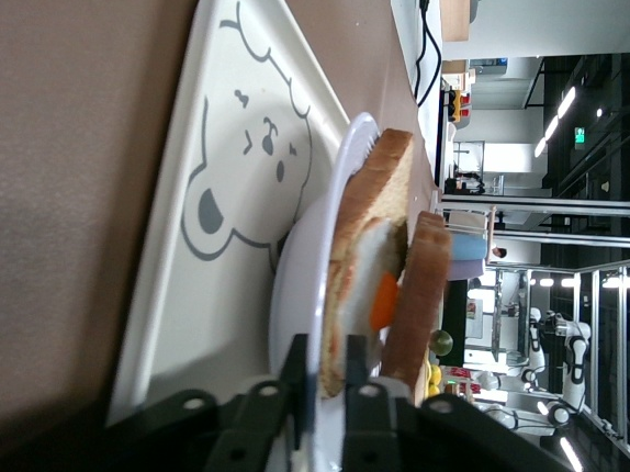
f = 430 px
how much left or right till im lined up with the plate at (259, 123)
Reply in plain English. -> Measured left/right from the fingertips, the plate at (259, 123) sits 3.1 centimetres to the left.
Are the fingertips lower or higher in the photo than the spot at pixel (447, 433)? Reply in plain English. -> The fingertips are higher in the photo.
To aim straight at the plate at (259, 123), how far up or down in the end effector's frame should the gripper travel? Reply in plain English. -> The TCP, moving up or down in the tool frame to center on the plate at (259, 123), needs to go 9.9 centimetres up.
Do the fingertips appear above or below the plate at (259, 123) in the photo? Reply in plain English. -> The fingertips appear below the plate at (259, 123) in the photo.
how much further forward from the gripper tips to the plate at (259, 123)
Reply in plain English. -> The plate at (259, 123) lies ahead of the gripper tips, along the gripper axis, by 2.8 centimetres.
